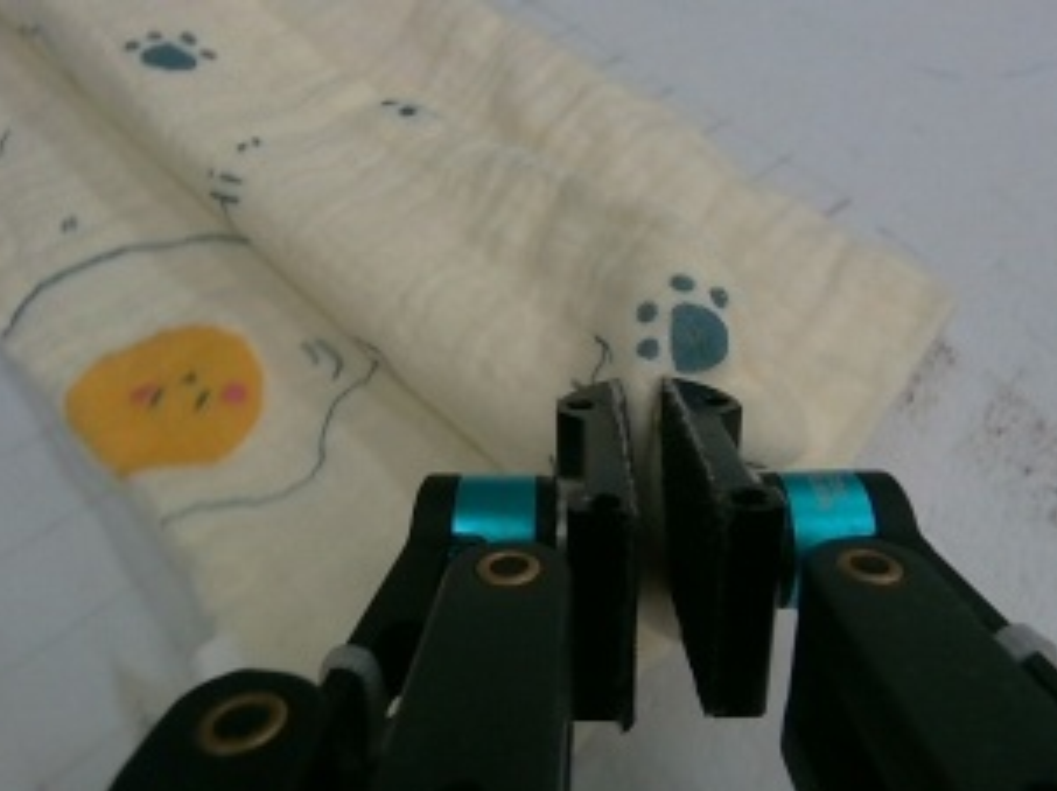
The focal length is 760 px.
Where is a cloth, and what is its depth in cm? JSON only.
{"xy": [320, 225], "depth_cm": 13.4}
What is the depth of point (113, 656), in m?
0.12
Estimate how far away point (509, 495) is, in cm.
8.1
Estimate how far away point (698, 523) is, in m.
0.08
